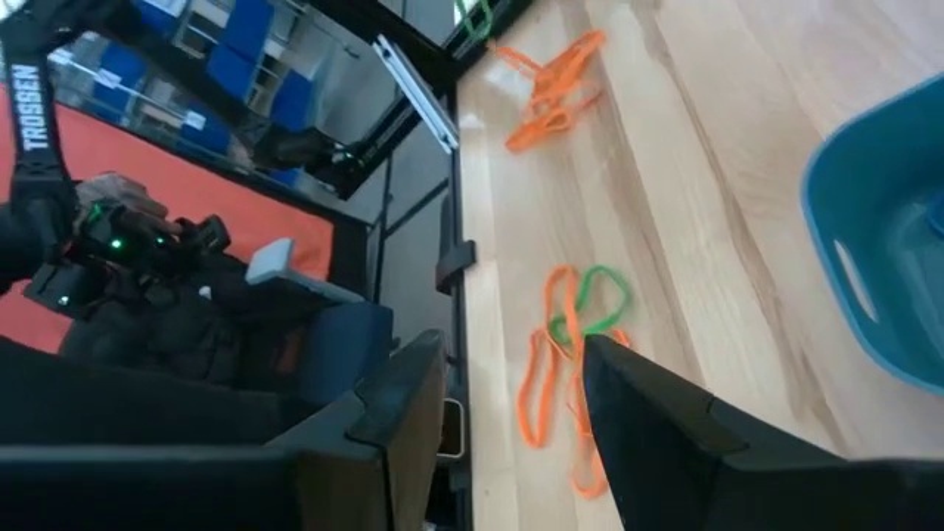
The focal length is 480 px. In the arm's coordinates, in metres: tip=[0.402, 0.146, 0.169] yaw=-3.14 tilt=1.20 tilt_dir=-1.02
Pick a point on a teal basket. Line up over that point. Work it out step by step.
Teal basket: at (873, 186)
Going straight down, the gripper lands at: (824, 447)
Error right in the picture ≈ 0.059 m
Error up in the picture ≈ 0.086 m
Picture right, in the arm's axes = (cos(yaw), sin(yaw)) = (cos(-3.14), sin(-3.14)) = (-1.000, -0.002)
Picture up, in the arm's axes = (-sin(yaw), cos(yaw)) = (0.002, -1.000)
Move = error right · picture right + error up · picture up = 0.059 · (-1.000, -0.002) + 0.086 · (0.002, -1.000) = (-0.059, -0.086) m
Target = tip + move = (0.402, 0.146) + (-0.059, -0.086) = (0.343, 0.060) m
Length of the move = √((-0.059)² + (-0.086)²) = 0.104 m
Already lined up (within 0.02 m)? 0.104 ≥ 0.02, so no
